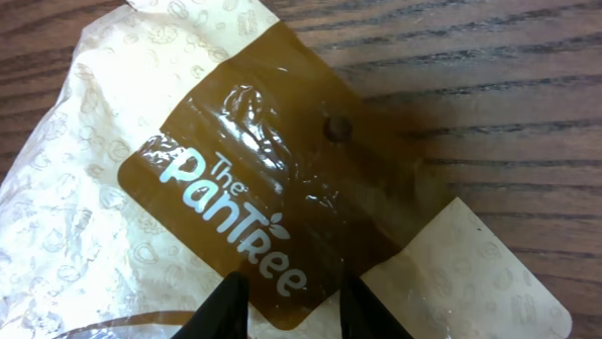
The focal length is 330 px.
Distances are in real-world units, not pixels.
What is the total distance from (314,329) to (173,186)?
6.0 cm

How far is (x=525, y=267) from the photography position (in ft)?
0.281

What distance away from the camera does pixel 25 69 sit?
12.3 centimetres

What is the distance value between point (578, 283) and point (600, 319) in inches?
0.40

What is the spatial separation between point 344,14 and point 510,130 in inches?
2.10

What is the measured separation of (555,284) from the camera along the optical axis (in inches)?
3.32

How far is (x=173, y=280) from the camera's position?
10.0 cm

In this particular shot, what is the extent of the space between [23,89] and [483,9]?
158mm

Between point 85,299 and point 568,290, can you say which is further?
point 85,299

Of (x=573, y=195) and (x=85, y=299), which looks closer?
(x=573, y=195)

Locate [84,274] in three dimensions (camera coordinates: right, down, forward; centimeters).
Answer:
(-7.0, 3.4, 10.5)

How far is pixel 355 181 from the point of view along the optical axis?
0.090 m

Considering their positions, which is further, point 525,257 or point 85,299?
point 85,299

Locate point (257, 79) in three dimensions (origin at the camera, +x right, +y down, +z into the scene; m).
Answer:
(-0.012, -0.025, 0.091)

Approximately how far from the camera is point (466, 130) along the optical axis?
0.086m

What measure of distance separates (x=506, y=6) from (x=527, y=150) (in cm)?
3.6

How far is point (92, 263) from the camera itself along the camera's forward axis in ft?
0.341

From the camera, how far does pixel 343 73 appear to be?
0.303 feet

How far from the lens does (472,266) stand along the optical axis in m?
0.089

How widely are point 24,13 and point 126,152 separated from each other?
0.243 feet

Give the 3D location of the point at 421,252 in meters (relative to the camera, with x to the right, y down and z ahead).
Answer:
(0.034, 0.023, 0.091)
